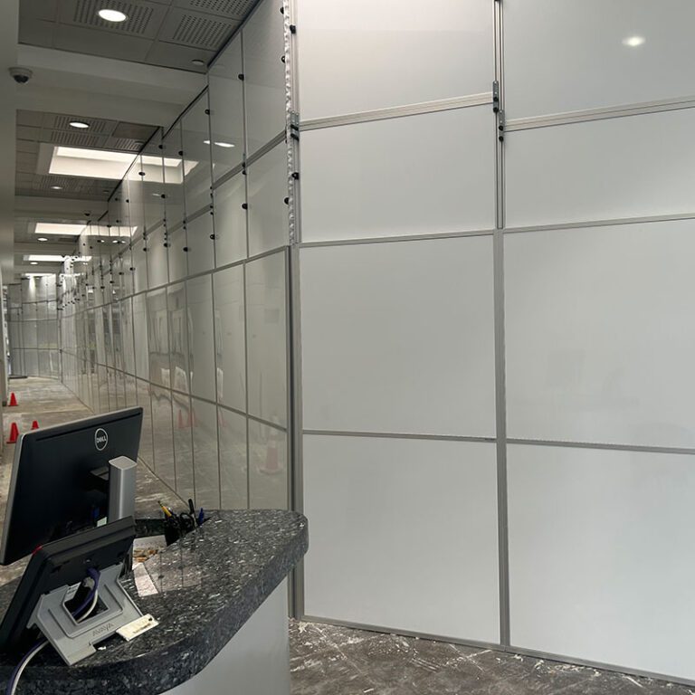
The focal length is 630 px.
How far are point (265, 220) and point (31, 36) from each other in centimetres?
216

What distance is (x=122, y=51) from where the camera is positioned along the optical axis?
4.45 meters

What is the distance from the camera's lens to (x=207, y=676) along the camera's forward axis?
157 centimetres

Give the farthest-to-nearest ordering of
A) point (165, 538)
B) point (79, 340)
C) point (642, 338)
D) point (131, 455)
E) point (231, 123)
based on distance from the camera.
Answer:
point (79, 340), point (231, 123), point (642, 338), point (165, 538), point (131, 455)

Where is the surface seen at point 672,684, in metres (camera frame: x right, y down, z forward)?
(1.45, 1.50, 2.79)

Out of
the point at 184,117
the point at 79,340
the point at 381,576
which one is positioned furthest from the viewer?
the point at 79,340

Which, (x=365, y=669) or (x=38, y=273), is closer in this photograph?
(x=365, y=669)

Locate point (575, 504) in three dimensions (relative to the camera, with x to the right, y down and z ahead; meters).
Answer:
(1.07, 0.74, 2.93)

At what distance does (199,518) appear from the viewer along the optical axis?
221cm

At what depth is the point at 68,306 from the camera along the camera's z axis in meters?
15.5

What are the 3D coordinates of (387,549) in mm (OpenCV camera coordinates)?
(214, 1073, 3318)

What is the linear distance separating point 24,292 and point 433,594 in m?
22.6

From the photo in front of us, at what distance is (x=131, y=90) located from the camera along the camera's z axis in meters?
4.86

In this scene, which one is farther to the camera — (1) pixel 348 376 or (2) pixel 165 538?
(1) pixel 348 376

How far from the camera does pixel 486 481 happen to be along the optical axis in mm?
3100

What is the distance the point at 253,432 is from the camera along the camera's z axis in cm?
404

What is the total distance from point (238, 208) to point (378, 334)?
157 centimetres

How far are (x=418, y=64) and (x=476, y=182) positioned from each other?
69cm

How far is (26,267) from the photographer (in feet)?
60.7

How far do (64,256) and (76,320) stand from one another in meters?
2.83

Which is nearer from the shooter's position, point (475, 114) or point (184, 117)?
point (475, 114)

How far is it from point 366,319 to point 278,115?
1291 mm

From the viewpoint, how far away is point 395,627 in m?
3.31
